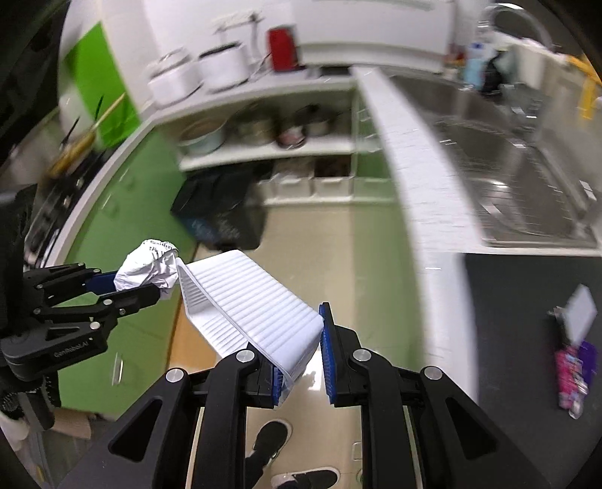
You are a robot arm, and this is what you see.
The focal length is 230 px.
In camera coordinates, point column 188, row 268 has a depth of 10.4cm.
The image puts point column 369, row 352 at a depth of 8.0cm.
The distance from the camera to point column 350, row 217 is 130.8cm.
The image puts point column 301, row 433 at a depth of 75.3cm.
